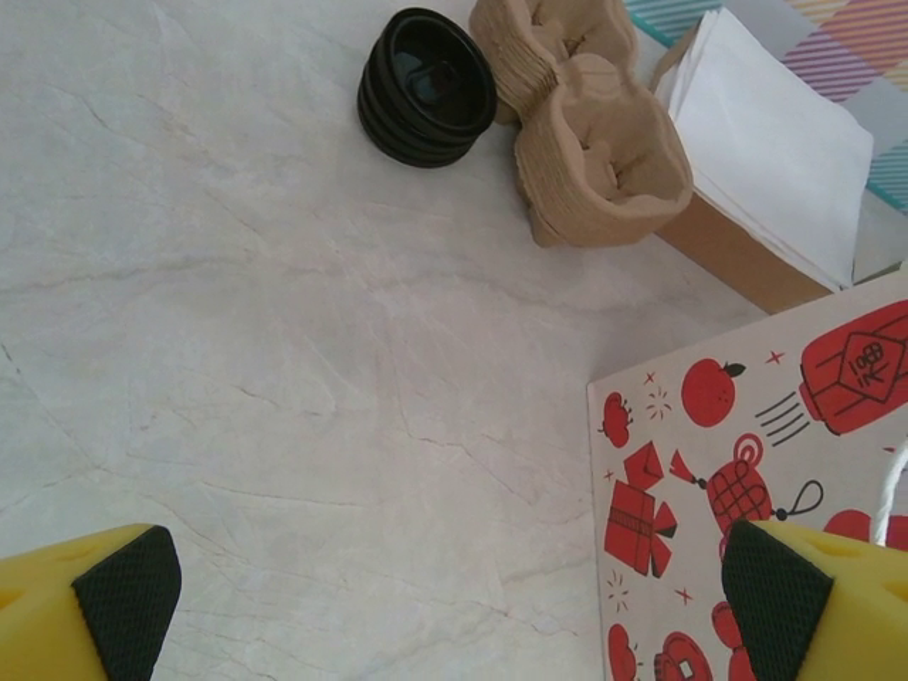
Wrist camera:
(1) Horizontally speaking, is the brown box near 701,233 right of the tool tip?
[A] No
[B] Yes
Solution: [B]
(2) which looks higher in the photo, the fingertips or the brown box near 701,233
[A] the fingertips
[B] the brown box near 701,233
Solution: [B]
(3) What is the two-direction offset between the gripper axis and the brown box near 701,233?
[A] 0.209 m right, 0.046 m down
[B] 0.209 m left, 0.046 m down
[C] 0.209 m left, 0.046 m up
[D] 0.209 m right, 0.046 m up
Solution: [A]
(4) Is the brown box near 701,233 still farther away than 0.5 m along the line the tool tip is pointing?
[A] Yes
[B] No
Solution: [B]
